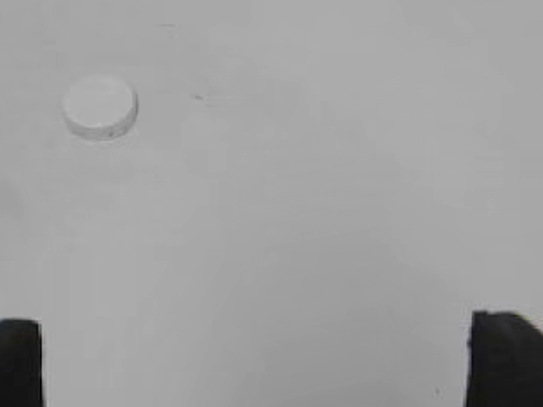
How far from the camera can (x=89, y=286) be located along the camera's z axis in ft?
1.317

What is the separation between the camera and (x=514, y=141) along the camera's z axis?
460 mm

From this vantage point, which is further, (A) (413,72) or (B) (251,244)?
(A) (413,72)

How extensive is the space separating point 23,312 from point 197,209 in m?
0.097

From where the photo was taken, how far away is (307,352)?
382 mm

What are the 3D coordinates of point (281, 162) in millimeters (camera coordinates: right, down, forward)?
(5, -22, 450)

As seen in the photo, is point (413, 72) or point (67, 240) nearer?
point (67, 240)

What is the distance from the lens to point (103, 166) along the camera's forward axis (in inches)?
17.55

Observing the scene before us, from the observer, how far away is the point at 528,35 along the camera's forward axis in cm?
51.1

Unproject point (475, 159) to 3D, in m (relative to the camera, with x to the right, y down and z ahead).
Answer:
(0.108, -0.024, 0.453)

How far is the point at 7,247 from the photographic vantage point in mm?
414

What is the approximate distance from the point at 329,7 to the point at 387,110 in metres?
0.090

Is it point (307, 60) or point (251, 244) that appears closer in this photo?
point (251, 244)

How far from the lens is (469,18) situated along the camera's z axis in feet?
1.707

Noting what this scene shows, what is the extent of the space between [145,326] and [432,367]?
0.427 ft

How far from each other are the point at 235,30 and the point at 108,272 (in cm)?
18.1

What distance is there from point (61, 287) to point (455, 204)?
199 mm

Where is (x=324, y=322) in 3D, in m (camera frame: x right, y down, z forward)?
(0.024, 0.055, 0.392)

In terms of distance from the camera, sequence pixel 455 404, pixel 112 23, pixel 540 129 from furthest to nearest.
pixel 112 23 → pixel 540 129 → pixel 455 404

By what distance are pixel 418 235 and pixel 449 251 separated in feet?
0.056

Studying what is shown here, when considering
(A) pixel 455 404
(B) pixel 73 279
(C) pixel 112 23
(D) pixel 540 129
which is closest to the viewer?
(A) pixel 455 404

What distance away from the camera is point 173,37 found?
1.659 feet

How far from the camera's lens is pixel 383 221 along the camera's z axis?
0.427 m
